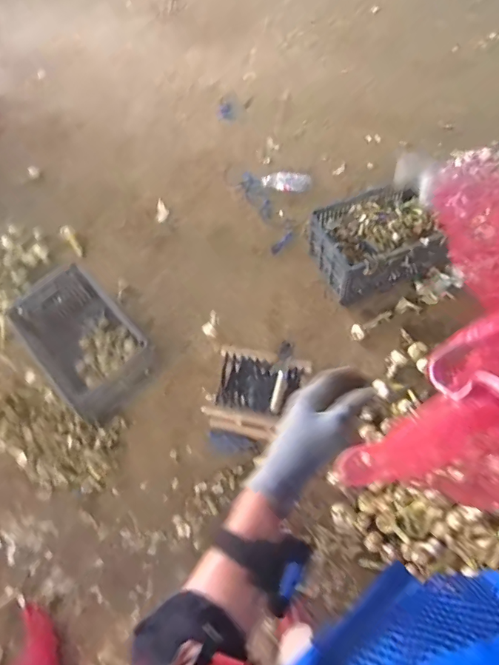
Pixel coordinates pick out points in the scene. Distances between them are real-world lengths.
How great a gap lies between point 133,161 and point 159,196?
0.307m

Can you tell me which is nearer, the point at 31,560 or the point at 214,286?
the point at 31,560

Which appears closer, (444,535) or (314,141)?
(444,535)

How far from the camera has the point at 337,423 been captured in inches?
15.82

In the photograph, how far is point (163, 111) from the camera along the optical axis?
1993 millimetres

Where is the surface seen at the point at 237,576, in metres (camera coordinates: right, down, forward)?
(-0.010, 0.205, 0.353)

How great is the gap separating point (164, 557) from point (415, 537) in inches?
27.78

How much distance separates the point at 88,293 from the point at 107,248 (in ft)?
1.083

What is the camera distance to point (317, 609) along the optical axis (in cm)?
112.4

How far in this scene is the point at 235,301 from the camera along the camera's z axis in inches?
67.76

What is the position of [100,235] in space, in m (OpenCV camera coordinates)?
(-0.642, -0.419, 1.810)

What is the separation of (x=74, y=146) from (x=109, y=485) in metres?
1.520

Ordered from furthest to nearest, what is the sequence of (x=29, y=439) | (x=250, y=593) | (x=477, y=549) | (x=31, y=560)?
(x=29, y=439), (x=31, y=560), (x=477, y=549), (x=250, y=593)

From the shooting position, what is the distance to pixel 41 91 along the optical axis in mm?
2173

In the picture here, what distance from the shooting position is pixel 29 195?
1.915 meters

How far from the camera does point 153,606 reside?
1146 mm

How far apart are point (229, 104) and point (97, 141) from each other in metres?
0.663

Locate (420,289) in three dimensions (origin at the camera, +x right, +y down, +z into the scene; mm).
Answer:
(637, -161, 1563)

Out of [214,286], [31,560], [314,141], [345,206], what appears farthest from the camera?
[314,141]

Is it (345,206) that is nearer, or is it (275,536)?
(275,536)

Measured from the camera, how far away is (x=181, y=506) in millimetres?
1291

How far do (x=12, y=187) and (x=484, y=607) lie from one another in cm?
220.5

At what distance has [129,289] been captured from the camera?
1.734 meters
